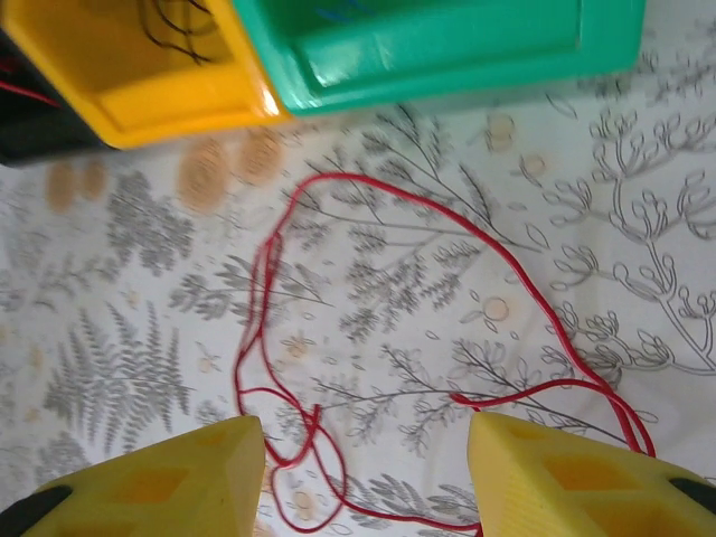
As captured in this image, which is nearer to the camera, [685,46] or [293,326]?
[685,46]

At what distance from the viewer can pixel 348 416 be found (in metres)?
0.196

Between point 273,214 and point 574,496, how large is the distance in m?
0.184

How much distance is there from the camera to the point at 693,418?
13.6 cm

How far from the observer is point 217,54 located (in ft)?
0.749

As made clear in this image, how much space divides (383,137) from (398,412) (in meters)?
0.118

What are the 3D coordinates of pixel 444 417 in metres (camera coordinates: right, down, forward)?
(0.033, 0.060, 0.175)

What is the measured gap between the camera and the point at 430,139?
7.08 inches

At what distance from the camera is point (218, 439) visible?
7.9cm

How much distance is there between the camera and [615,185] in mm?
148

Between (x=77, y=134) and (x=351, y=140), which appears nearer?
(x=351, y=140)

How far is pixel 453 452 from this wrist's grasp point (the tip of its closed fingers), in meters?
0.095

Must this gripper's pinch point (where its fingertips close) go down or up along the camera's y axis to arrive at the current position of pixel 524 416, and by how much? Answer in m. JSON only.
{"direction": "down", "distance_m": 0.019}

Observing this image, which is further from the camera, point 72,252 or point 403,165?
point 72,252

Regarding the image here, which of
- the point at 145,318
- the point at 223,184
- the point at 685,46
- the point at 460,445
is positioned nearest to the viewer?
the point at 685,46

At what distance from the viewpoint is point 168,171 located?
257mm

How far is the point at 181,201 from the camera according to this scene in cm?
25.1

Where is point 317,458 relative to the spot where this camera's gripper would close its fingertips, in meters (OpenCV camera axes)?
(-0.022, 0.053, 0.110)

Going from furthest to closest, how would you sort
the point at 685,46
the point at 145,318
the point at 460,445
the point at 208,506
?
the point at 145,318
the point at 460,445
the point at 685,46
the point at 208,506

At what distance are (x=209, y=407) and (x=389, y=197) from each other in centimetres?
15.1

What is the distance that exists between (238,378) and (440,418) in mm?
109

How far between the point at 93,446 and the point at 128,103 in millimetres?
225

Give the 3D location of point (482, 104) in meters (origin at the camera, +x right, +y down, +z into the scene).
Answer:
(0.047, -0.064, 0.169)

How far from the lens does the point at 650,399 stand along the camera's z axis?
142 millimetres

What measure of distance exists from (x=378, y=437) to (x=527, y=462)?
128 millimetres

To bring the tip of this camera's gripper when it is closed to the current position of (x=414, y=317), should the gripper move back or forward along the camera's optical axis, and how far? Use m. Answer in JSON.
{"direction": "forward", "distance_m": 0.088}

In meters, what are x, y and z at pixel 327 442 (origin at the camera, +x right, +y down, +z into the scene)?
(-0.016, 0.080, 0.201)
